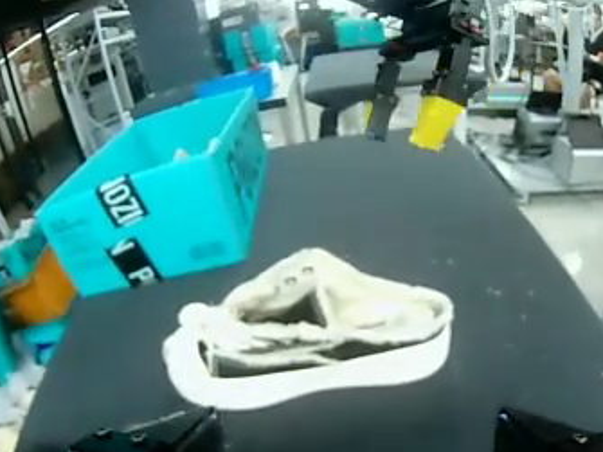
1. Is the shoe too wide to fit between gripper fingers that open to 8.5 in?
No.
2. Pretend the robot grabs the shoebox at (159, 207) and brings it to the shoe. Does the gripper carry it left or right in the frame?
Right.
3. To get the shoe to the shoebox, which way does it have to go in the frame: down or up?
Up.
